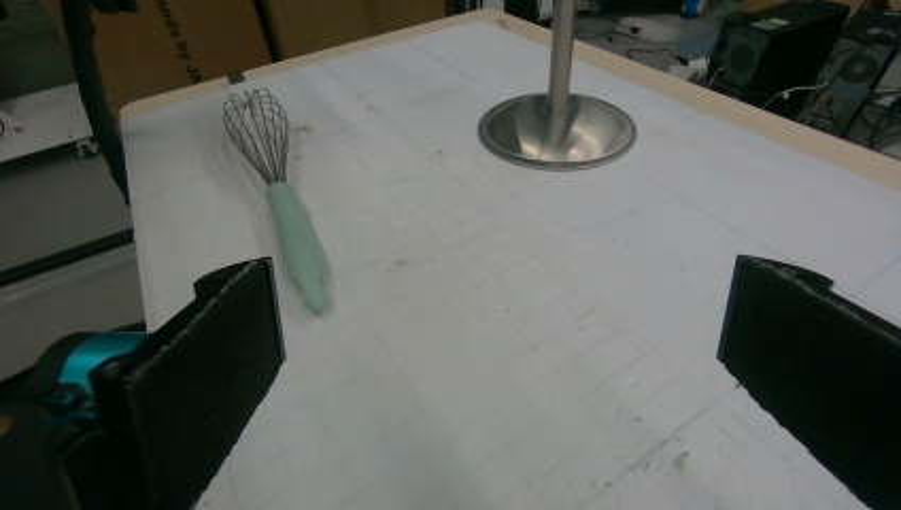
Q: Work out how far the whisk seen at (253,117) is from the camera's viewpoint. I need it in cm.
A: About 50.1 cm
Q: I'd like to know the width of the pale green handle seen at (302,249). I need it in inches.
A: About 1.0 in
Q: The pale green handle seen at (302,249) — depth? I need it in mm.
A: About 311 mm
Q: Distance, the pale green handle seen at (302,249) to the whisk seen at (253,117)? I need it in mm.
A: About 265 mm
